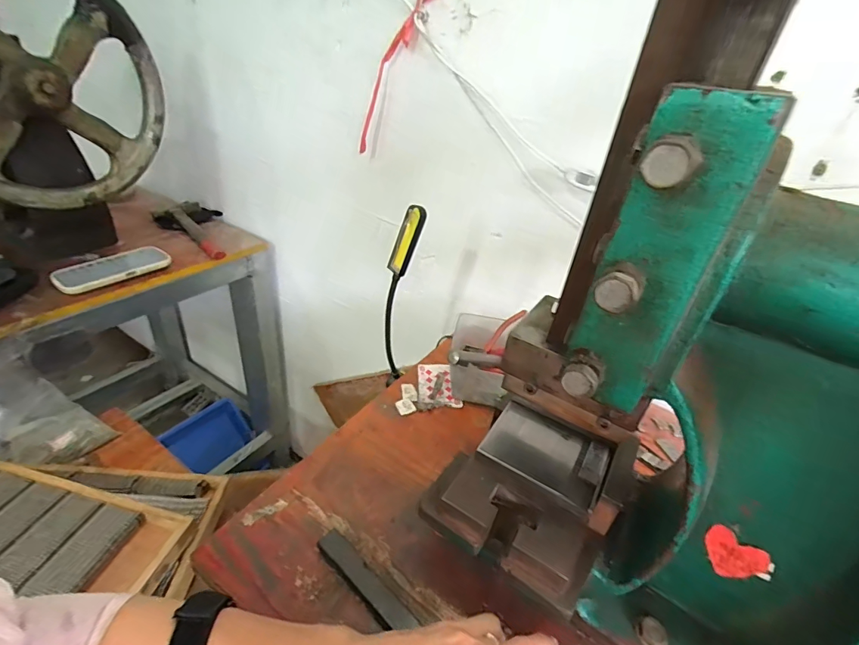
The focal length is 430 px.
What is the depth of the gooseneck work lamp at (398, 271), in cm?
54.0
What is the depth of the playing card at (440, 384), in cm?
59.5
